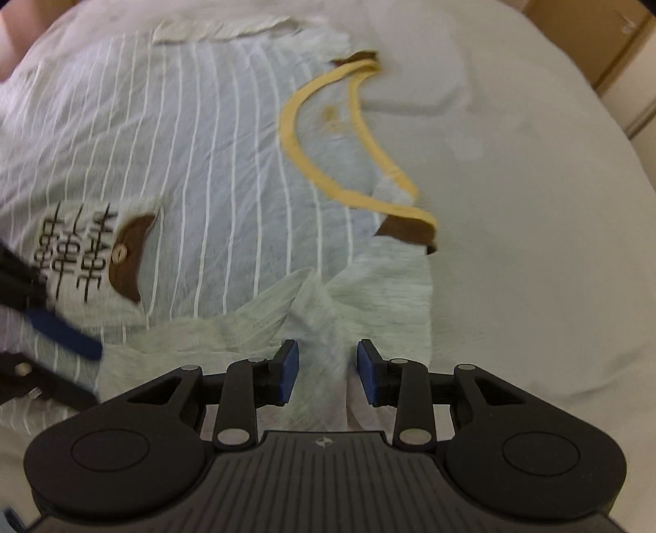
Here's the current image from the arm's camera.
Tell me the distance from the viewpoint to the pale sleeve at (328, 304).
6.0 in
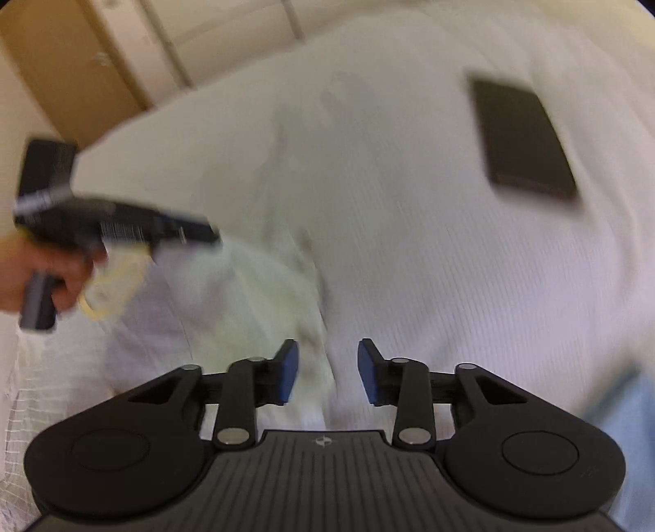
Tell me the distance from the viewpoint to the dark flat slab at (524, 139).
8.4 in
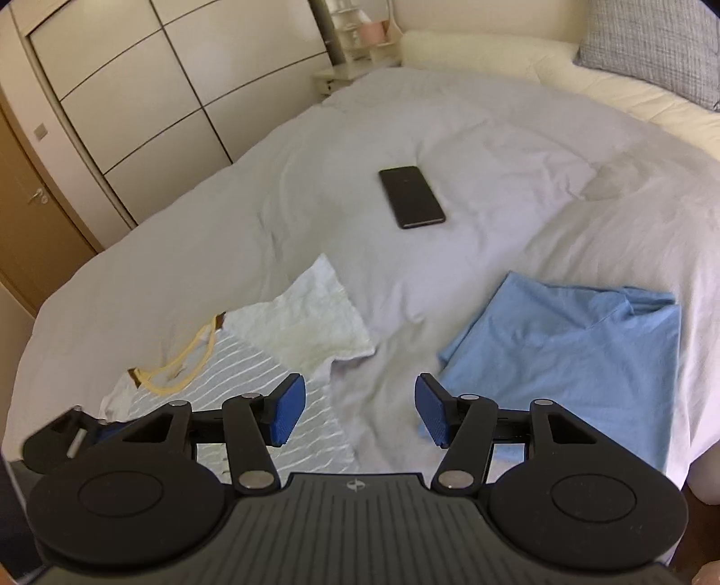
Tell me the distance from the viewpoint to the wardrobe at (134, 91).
57.6 in
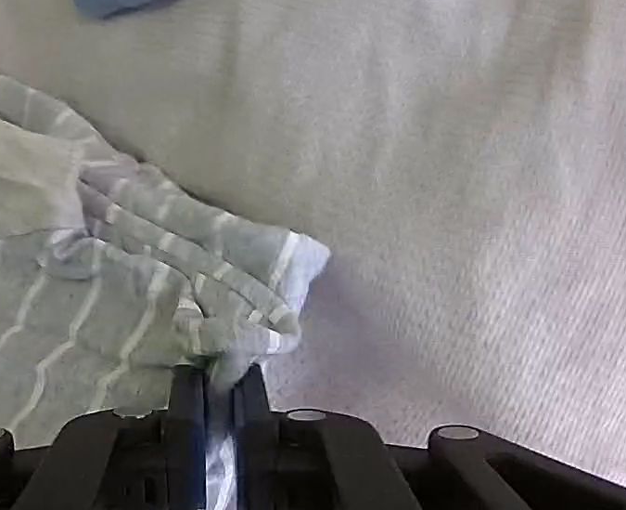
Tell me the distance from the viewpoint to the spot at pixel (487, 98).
7.9 in
